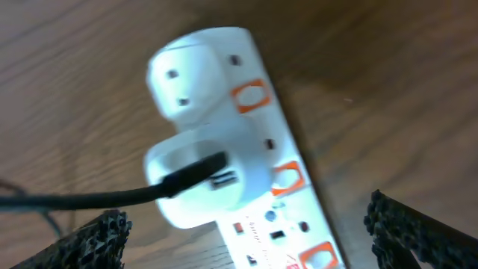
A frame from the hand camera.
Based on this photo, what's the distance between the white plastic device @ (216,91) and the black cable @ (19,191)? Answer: 9.2 inches
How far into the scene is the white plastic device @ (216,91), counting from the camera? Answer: 5.8 inches
